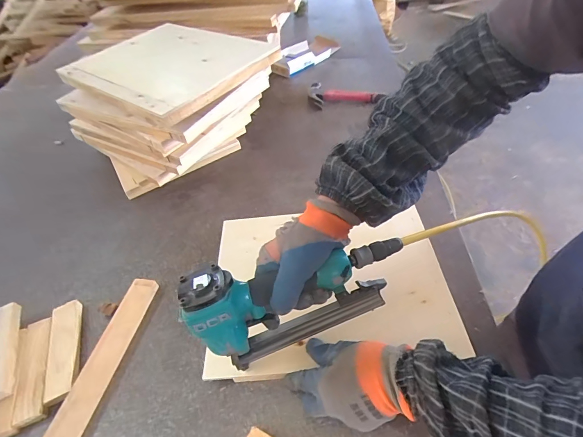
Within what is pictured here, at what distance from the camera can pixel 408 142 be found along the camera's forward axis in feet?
1.17

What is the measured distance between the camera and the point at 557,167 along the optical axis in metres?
1.77

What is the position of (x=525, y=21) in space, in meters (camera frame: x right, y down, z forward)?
(0.197, -0.166, 0.277)

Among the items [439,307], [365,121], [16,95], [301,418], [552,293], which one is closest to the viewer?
[301,418]

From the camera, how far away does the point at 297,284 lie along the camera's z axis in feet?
1.17

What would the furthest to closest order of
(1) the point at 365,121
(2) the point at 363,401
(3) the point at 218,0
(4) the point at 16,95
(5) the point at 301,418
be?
(4) the point at 16,95 > (3) the point at 218,0 > (1) the point at 365,121 > (5) the point at 301,418 > (2) the point at 363,401

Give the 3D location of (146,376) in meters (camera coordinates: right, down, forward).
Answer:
(-0.211, 0.231, 0.479)

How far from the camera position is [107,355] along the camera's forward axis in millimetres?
496

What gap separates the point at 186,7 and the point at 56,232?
821 millimetres

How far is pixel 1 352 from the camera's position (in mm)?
499

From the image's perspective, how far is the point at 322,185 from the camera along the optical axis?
1.218 ft

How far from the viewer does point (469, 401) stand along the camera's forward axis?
291 millimetres

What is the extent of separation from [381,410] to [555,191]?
190.0cm

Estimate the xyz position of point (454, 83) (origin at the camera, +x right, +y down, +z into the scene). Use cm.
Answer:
(16.9, -13.9, 33.9)

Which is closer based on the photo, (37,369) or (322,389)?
(322,389)

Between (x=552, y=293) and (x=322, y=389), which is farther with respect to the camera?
(x=552, y=293)

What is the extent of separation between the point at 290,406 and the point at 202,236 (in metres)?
0.35

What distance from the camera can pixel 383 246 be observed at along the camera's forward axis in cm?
40.6

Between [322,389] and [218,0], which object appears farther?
[218,0]

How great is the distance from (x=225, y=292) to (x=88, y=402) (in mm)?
299

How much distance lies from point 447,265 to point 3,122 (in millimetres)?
1376

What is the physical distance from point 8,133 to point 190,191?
737 millimetres

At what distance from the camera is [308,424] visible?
1.362 ft
